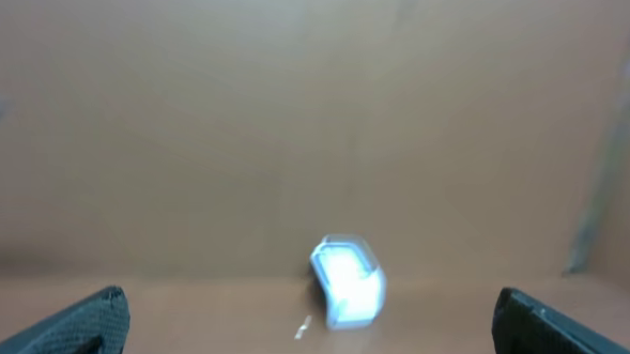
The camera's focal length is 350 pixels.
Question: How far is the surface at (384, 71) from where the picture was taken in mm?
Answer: About 660 mm

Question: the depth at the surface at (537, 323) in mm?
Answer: About 75 mm

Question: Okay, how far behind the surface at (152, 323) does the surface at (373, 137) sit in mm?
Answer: About 212 mm

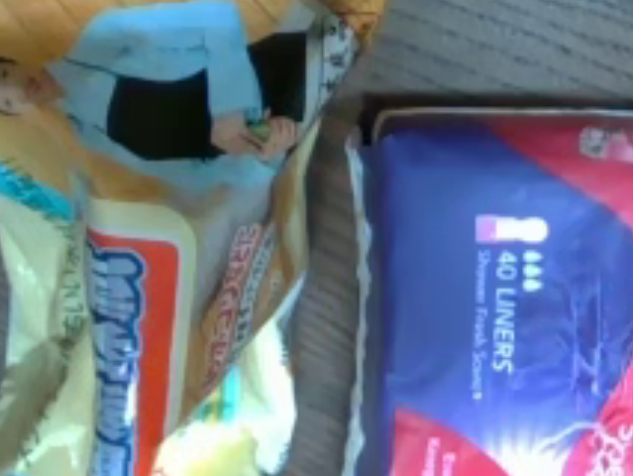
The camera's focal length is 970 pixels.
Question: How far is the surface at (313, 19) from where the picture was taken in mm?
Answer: About 213 mm

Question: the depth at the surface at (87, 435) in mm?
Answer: About 239 mm

